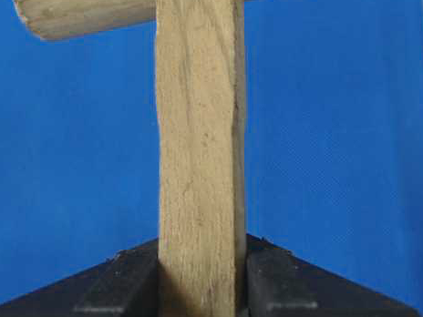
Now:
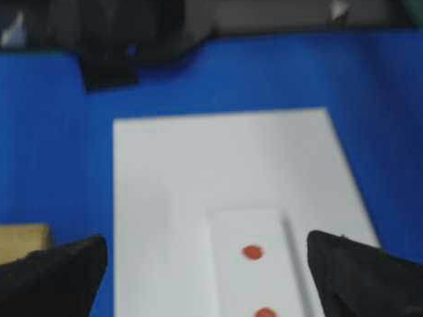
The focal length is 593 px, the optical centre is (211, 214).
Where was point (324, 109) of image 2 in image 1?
out of view
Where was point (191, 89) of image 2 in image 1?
out of view
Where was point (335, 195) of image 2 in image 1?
out of view
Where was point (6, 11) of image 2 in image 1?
out of view
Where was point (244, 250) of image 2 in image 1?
out of view
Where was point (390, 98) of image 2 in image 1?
out of view
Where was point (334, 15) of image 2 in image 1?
out of view
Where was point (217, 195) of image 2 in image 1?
out of view
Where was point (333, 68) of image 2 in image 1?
out of view
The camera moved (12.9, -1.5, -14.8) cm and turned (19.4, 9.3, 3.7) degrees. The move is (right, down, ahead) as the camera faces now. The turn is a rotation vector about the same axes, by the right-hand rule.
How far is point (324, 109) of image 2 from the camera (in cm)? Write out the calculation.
Match in image 1: out of view, so can't triangulate
Depth: about 60.9 cm
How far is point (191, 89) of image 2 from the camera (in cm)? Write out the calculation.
Match in image 1: out of view, so can't triangulate
Depth: about 63.1 cm
